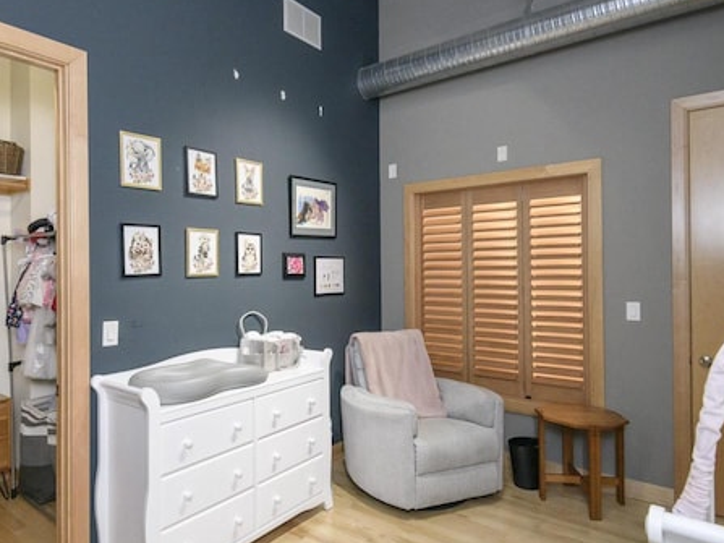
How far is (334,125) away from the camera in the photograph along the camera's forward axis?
3.53 m

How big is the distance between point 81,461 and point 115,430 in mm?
194

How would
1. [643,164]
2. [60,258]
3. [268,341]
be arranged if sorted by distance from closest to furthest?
[60,258] < [268,341] < [643,164]

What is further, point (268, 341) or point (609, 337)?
point (609, 337)

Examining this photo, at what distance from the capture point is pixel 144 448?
182cm

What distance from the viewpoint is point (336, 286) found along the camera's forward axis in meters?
3.53

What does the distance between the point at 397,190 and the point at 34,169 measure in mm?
2622

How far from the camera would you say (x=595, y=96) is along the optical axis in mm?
3122

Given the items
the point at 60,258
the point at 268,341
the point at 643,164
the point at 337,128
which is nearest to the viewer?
the point at 60,258

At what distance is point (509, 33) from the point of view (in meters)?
3.14

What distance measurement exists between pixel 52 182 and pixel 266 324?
5.56 ft

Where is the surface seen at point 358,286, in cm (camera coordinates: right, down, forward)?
(-4, 12, 377)

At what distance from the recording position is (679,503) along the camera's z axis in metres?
1.08

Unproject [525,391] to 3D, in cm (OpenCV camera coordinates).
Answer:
(113, 84, 341)

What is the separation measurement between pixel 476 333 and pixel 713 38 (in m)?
2.22

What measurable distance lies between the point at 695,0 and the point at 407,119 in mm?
1858

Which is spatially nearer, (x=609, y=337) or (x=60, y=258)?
(x=60, y=258)

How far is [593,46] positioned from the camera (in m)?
3.12

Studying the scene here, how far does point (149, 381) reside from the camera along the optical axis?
191 cm

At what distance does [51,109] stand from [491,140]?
303 centimetres

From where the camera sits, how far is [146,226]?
226 centimetres

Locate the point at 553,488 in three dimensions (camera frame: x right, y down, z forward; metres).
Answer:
(1.20, 1.38, 3.10)
